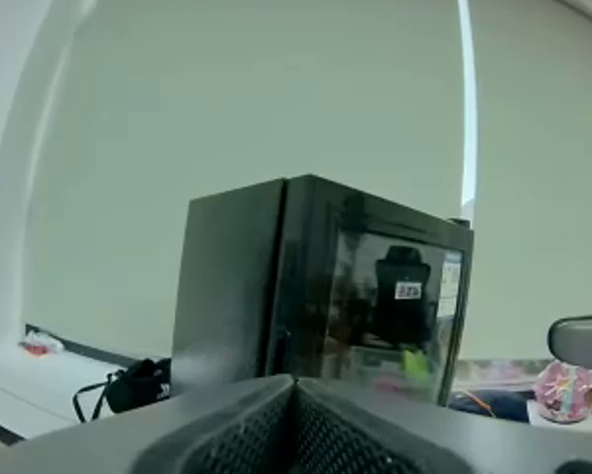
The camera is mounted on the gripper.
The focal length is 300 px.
The actual distance between the point at (148,42) and the point at (482,313) is close to 174.5 cm.
The point at (496,231) lies at roughly 104.2 cm from the camera.
Measured from the camera, the point at (65,65) is 101.2 cm away.
Of the point at (347,42) and the point at (376,333), the one nearer the lens is the point at (376,333).
